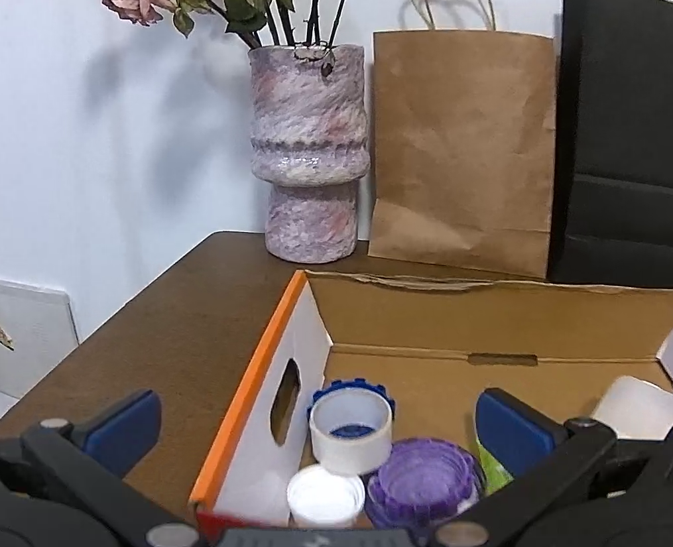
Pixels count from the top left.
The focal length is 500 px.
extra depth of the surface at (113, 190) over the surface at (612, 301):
15 inches
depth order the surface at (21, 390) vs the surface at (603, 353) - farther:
the surface at (21, 390)
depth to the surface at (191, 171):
27 inches
